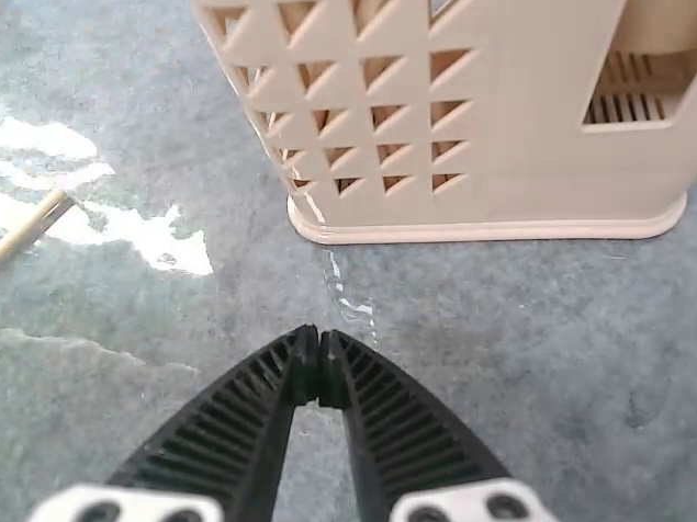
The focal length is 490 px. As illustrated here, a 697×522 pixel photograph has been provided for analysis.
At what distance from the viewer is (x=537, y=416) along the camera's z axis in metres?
0.153

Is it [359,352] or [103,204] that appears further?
[103,204]

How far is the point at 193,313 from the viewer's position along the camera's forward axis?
0.621ft

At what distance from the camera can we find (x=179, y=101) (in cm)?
24.5

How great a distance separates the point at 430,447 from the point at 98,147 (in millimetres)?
219

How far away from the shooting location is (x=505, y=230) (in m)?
0.177

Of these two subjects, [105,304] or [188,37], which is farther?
[188,37]

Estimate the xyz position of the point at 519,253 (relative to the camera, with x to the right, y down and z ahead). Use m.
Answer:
(0.062, -0.003, 0.178)

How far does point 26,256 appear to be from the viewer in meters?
0.215

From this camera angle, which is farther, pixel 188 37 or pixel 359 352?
pixel 188 37

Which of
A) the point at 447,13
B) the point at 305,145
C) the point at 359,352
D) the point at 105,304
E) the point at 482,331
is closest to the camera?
the point at 447,13

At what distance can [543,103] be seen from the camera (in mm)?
122

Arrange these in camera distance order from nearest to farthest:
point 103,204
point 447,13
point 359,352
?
point 447,13, point 359,352, point 103,204

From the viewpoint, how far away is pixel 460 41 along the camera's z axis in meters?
0.107

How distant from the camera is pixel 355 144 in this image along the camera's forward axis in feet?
0.458

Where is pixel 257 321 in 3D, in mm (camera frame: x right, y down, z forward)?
(-34, 23, 183)

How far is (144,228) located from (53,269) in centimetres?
4.1

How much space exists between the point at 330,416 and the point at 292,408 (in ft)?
0.179

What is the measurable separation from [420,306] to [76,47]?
24.6 cm

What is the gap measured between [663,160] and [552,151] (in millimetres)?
32

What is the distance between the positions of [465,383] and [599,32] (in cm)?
10.6

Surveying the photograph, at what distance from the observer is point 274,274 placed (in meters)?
0.191

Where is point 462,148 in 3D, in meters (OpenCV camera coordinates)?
(0.032, -0.032, 0.139)
